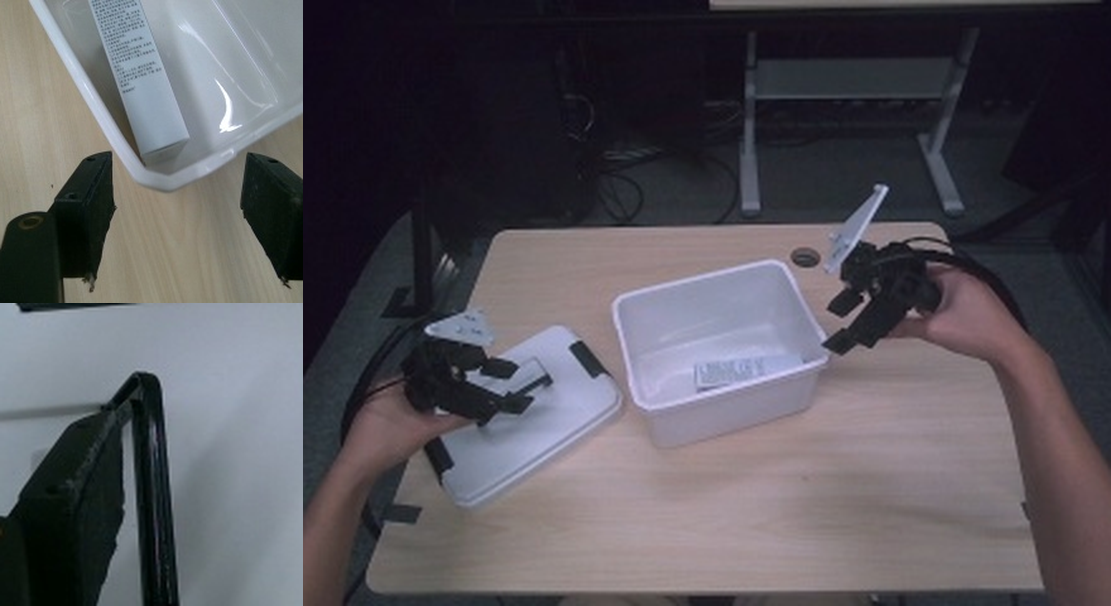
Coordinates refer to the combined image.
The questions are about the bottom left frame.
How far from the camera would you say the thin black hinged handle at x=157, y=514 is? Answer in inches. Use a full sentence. The thin black hinged handle at x=157, y=514 has a depth from the camera of 5.1 inches.
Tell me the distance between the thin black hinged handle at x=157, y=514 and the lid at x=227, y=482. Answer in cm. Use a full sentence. The straight-line distance between the thin black hinged handle at x=157, y=514 and the lid at x=227, y=482 is 5.4 centimeters.
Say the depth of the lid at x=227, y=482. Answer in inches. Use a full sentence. From where the picture was taken, the lid at x=227, y=482 is about 7.0 inches away.
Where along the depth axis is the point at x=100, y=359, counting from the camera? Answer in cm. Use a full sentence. From the viewpoint of this photo, the point at x=100, y=359 is 19.2 centimeters away.
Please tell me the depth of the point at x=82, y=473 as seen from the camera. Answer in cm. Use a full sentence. The point at x=82, y=473 appears at a camera distance of 8.0 centimeters.
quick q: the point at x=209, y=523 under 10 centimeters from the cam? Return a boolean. false
